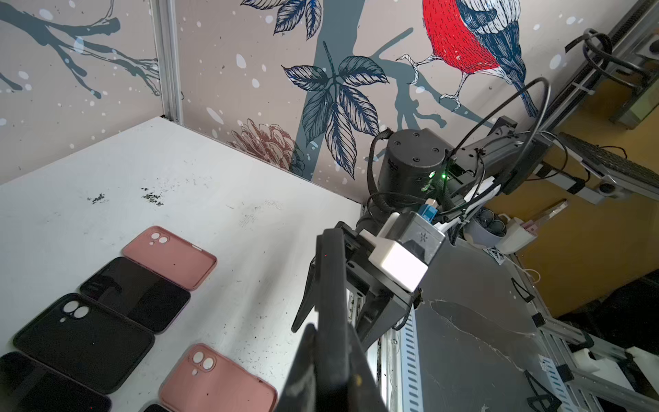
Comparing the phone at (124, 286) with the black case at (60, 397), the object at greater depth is the phone.
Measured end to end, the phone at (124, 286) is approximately 14.8 centimetres.
